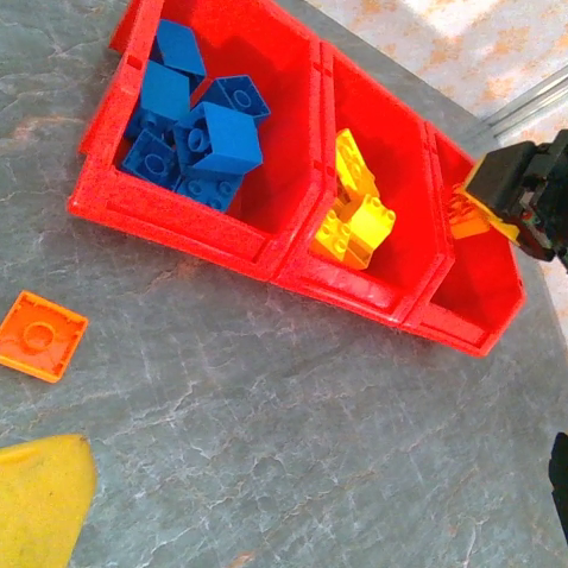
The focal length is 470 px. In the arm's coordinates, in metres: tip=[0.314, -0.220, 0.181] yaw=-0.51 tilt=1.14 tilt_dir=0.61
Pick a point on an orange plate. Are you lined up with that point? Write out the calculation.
Orange plate: pixel (37, 336)
Going straight down, the gripper lands at: (61, 500)
Error right in the picture ≈ -0.030 m
Error up in the picture ≈ 0.067 m
Picture right, in the arm's axes = (cos(yaw), sin(yaw)) = (cos(-0.51), sin(-0.51)) = (0.873, -0.488)
Picture up, in the arm's axes = (-sin(yaw), cos(yaw)) = (0.488, 0.873)
Move = error right × picture right + error up × picture up = -0.030 × (0.873, -0.488) + 0.067 × (0.488, 0.873) = (0.007, 0.073) m
Goal = tip + move = (0.314, -0.220) + (0.007, 0.073) = (0.321, -0.147) m
Distance to move = √(0.007² + 0.073²) = 0.073 m
Lined up (within 0.02 m)? 0.073 ≥ 0.02, so no
